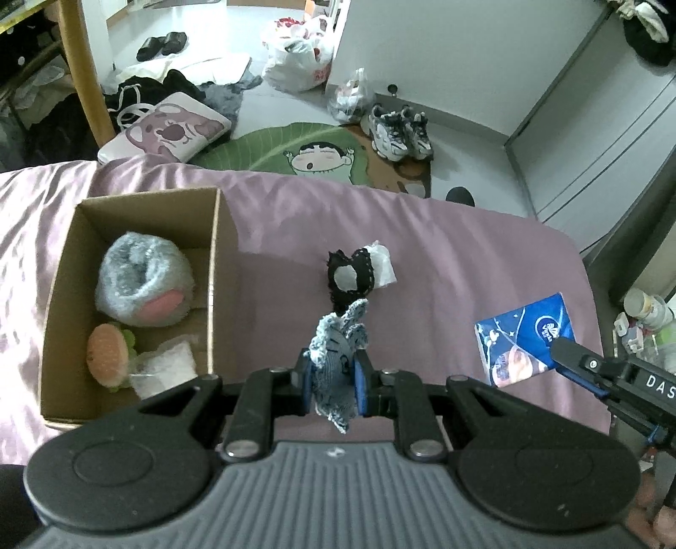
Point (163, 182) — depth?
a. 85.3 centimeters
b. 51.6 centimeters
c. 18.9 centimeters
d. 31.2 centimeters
d. 31.2 centimeters
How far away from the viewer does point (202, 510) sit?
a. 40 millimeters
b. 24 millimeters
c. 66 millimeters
a. 40 millimeters
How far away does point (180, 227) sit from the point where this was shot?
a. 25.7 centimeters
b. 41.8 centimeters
a. 25.7 centimeters
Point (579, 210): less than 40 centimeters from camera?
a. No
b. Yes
a. No
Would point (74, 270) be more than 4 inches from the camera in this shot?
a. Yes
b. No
a. Yes
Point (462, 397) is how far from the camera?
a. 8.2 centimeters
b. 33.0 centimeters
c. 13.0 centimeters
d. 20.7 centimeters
a. 8.2 centimeters
